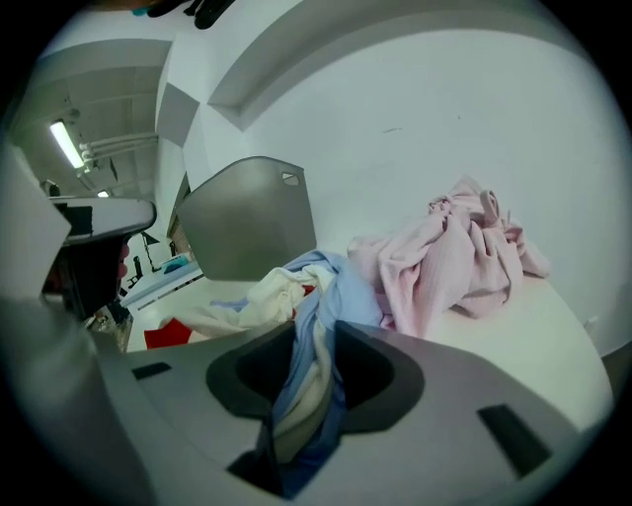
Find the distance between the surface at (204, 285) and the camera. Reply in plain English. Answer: The surface at (204, 285) sits about 396 millimeters away.
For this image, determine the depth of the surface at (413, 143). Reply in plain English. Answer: That's 278 millimeters.
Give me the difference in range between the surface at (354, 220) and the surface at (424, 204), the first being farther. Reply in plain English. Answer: 123 millimeters.
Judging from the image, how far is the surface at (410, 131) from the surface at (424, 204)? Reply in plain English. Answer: Straight line: 183 millimeters.
